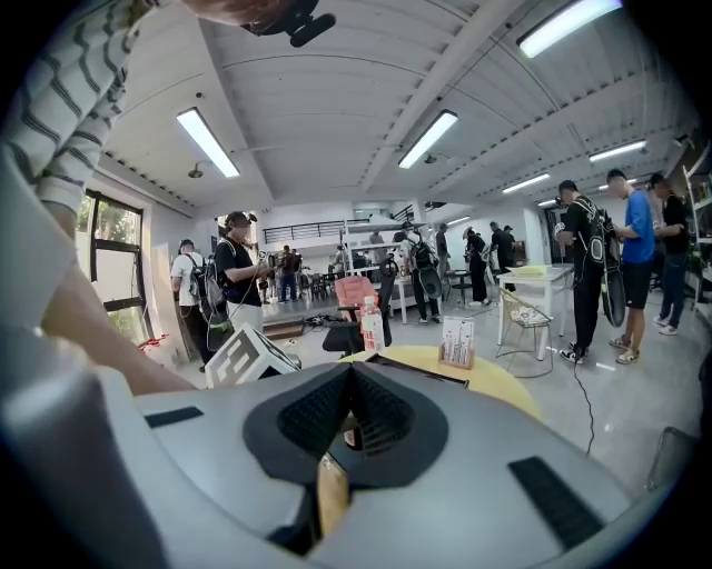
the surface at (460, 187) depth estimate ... 362 centimeters
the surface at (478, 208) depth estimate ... 425 centimeters
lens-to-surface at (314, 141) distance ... 193 centimeters
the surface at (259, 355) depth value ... 12 centimeters
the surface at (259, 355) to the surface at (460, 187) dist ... 516 centimeters
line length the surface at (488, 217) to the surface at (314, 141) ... 501 centimeters
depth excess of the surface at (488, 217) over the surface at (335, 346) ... 272 centimeters
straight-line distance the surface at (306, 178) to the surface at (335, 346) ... 306 centimeters
